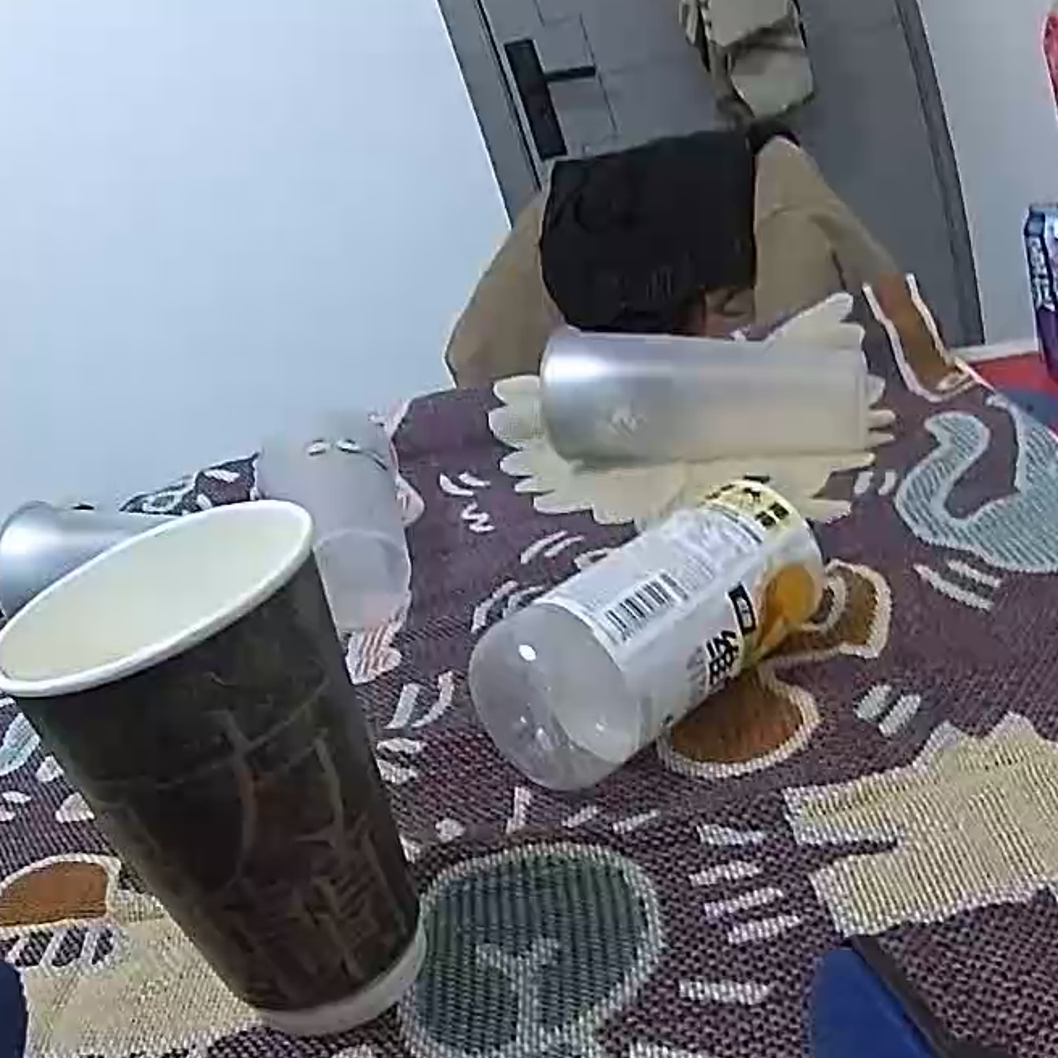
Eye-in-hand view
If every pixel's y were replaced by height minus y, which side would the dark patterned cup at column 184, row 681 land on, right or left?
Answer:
Left.
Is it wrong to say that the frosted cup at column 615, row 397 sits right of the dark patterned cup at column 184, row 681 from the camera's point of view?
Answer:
No.
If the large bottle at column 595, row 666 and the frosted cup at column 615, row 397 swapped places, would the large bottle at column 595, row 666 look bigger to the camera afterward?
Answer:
No.
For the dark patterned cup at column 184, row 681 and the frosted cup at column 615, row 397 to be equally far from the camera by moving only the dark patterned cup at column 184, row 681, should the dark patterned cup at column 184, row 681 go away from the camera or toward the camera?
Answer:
Away from the camera.
